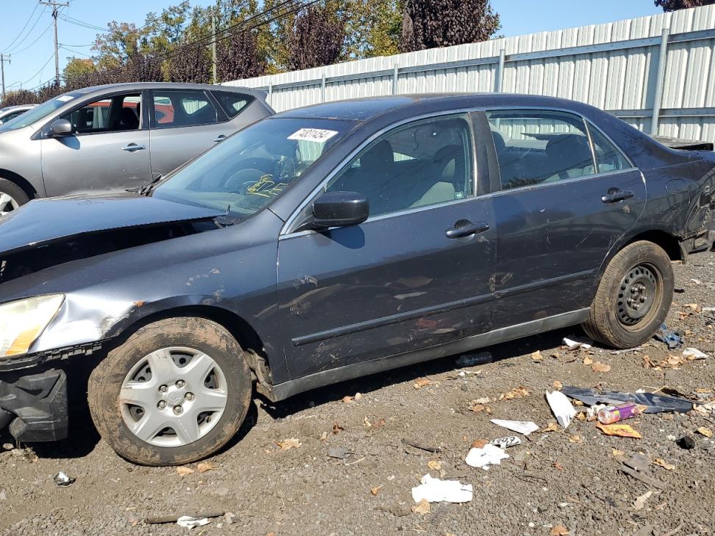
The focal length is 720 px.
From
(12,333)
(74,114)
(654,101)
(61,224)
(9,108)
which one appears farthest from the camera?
(9,108)

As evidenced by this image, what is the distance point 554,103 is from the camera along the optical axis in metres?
4.76

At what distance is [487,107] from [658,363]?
6.73 ft

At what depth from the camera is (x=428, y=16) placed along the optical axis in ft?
65.3

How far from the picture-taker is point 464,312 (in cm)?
414

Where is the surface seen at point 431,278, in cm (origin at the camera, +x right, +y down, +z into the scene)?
(40, 6, 395)

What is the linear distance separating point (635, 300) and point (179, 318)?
320 centimetres

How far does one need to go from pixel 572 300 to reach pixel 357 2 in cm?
4487

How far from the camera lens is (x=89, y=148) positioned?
8.13 metres

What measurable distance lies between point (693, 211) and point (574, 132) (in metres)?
1.11

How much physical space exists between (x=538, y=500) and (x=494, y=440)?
58 cm

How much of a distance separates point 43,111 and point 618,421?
714 cm

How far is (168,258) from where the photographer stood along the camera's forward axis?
337 cm

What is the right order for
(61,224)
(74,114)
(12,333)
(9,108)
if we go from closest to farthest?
1. (12,333)
2. (61,224)
3. (74,114)
4. (9,108)

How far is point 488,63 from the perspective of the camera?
41.3ft

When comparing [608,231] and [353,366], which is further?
[608,231]

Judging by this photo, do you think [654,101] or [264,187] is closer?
[264,187]

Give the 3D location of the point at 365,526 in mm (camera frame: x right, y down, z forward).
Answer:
(31, 1073, 3005)

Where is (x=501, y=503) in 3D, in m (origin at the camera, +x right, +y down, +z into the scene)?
(0.63, 1.03, 3.20)

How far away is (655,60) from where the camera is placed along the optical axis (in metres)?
10.2

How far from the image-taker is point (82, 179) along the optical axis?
320 inches

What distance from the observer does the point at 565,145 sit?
4704mm

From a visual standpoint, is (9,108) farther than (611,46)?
Yes
